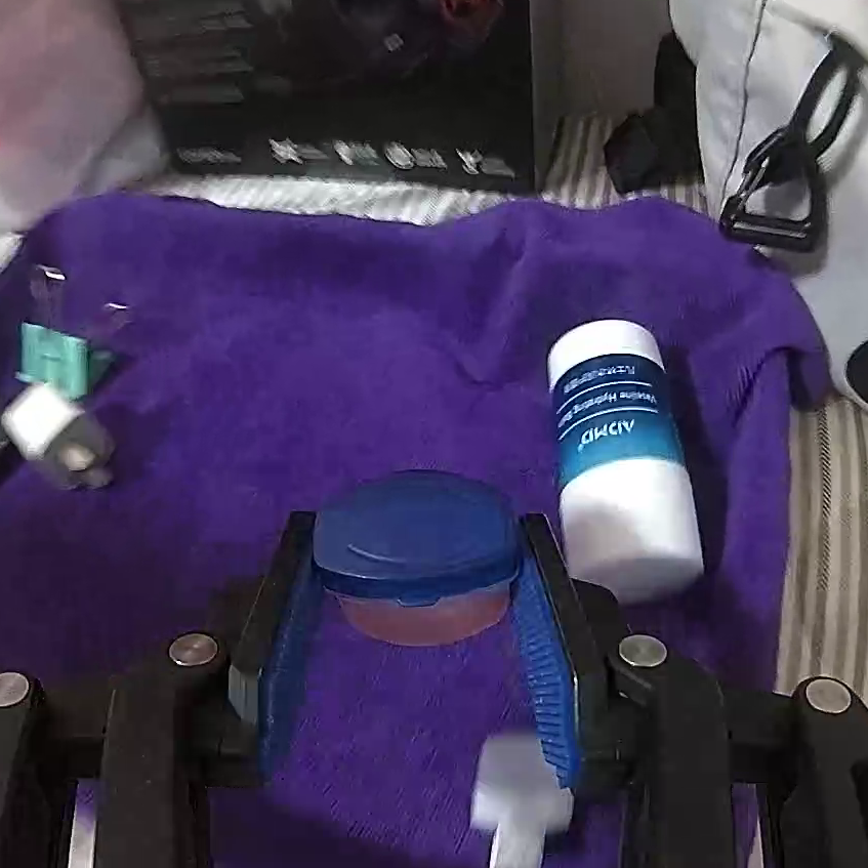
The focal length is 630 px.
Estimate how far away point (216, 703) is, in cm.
7.2
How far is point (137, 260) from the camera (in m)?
0.267
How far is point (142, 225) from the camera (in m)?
0.262
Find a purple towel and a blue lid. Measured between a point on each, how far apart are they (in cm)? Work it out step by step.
Purple towel: pixel (299, 360), depth ≈ 23.2 cm
Blue lid: pixel (424, 535), depth ≈ 10.5 cm
Gap across the image ≈ 5.5 cm
Depth gap = 23.2 - 10.5 = 12.7 cm
Total distance = sqrt(gap across the image^2 + depth gap^2) = sqrt(5.5^2 + 12.7^2) = 13.8 cm
